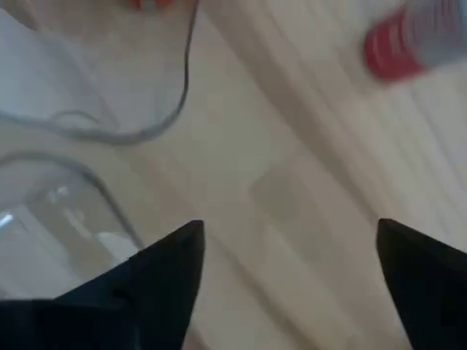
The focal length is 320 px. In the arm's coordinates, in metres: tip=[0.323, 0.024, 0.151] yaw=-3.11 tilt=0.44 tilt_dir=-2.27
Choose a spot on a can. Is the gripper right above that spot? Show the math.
Can: at (439, 30)
Spot straight below the gripper: (209, 190)
Gap right in the image ~ 0.163 m
Gap up in the image ~ 0.125 m
Image right, in the arm's axes = (cos(yaw), sin(yaw)) = (cos(-3.11), sin(-3.11)) = (-1.000, -0.032)
Image up, in the arm's axes = (-sin(yaw), cos(yaw)) = (0.032, -1.000)
Move = gap right * image right + gap up * image up = 0.163 * (-1.000, -0.032) + 0.125 * (0.032, -1.000) = (-0.159, -0.130) m
Target = tip + move = (0.323, 0.024) + (-0.159, -0.130) = (0.164, -0.106) m
Distance to move = sqrt((-0.159)**2 + (-0.130)**2) = 0.205 m
Lined up (within 0.02 m)? 0.205 >= 0.02, so no
